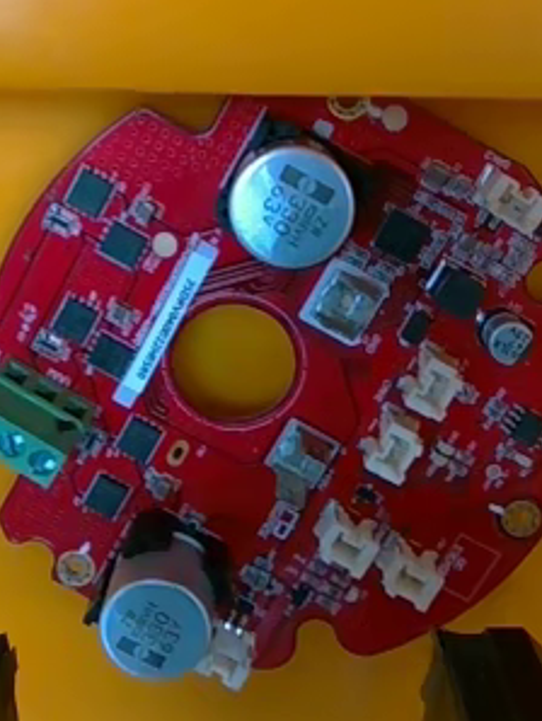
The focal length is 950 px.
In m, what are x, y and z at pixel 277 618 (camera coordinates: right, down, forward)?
(0.001, 0.040, 0.156)

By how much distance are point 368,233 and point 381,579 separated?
0.05 meters

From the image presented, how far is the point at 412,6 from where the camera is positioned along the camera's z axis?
6.9 centimetres

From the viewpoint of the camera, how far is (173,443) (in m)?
0.15

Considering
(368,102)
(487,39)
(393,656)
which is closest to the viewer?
(487,39)

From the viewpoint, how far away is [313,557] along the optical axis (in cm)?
15.2

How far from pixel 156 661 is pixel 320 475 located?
0.04 m

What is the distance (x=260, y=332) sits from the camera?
144mm

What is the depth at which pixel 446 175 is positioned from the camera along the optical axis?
13.3 centimetres

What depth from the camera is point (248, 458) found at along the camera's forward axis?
0.483 feet

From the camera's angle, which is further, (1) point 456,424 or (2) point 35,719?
(2) point 35,719

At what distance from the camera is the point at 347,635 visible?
6.20 inches

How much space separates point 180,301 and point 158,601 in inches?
1.64

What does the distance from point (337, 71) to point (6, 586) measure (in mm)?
120

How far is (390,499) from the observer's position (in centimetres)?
14.9

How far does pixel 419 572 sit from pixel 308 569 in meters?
0.02

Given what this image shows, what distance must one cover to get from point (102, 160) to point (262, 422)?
45 mm

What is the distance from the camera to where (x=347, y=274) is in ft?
0.45

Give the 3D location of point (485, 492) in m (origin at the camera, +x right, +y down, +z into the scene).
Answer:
(0.032, 0.019, 0.149)

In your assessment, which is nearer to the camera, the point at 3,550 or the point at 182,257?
the point at 182,257

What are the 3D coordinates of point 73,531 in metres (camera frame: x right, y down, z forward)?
(-0.031, 0.026, 0.152)

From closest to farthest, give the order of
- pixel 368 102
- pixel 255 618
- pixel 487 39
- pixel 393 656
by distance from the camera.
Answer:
1. pixel 487 39
2. pixel 368 102
3. pixel 255 618
4. pixel 393 656
